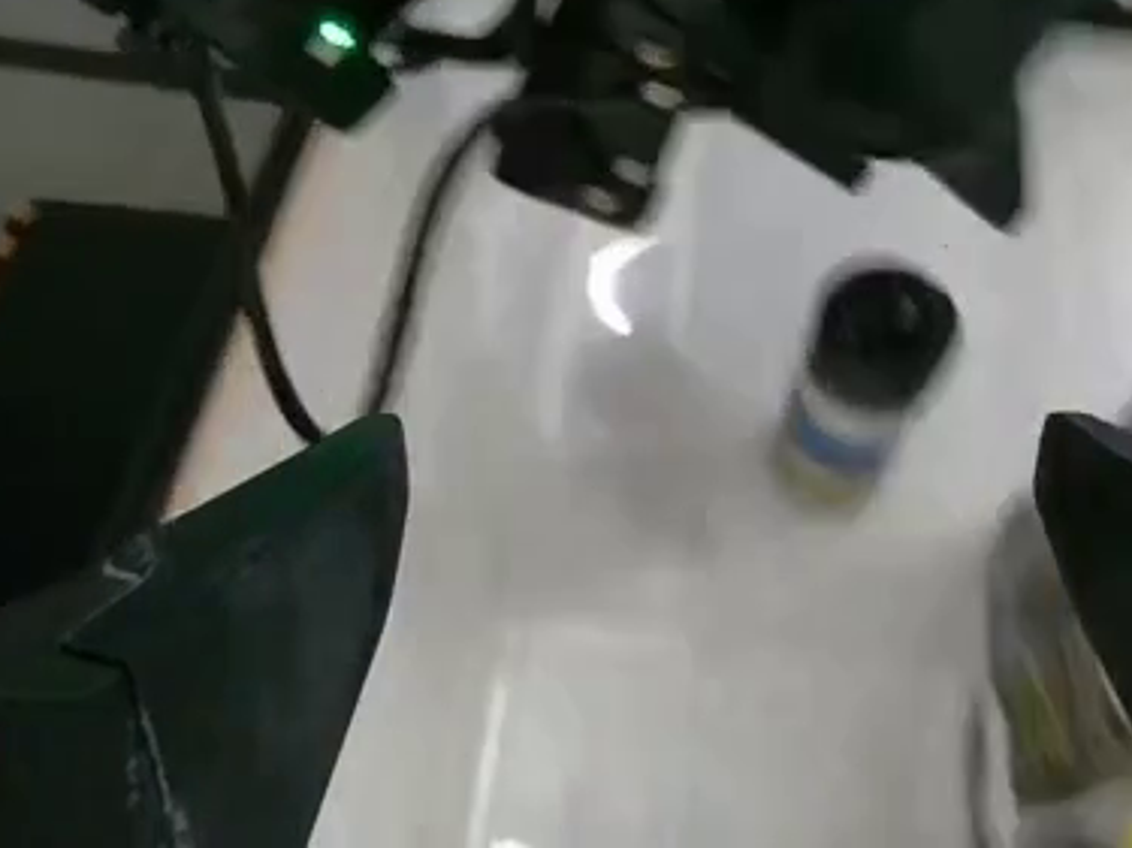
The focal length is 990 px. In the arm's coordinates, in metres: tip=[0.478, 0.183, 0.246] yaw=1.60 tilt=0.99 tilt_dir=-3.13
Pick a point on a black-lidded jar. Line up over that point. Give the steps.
Black-lidded jar: pixel (888, 318)
Spot straight below the gripper: (669, 827)
Gap right in the picture: about 0.064 m
Gap up in the picture: about 0.122 m
Picture right, in the arm's axes = (cos(yaw), sin(yaw)) = (cos(1.60), sin(1.60)) = (-0.029, 1.000)
Picture up, in the arm's axes = (-sin(yaw), cos(yaw)) = (-1.000, -0.029)
Move = gap right * picture right + gap up * picture up = 0.064 * (-0.029, 1.000) + 0.122 * (-1.000, -0.029) = (-0.124, 0.060) m
Target = tip + move = (0.478, 0.183) + (-0.124, 0.060) = (0.354, 0.243) m
Length of the move = sqrt((-0.124)^2 + 0.060^2) = 0.138 m
Lined up before moving (within 0.02 m)? 0.138 >= 0.02, so no
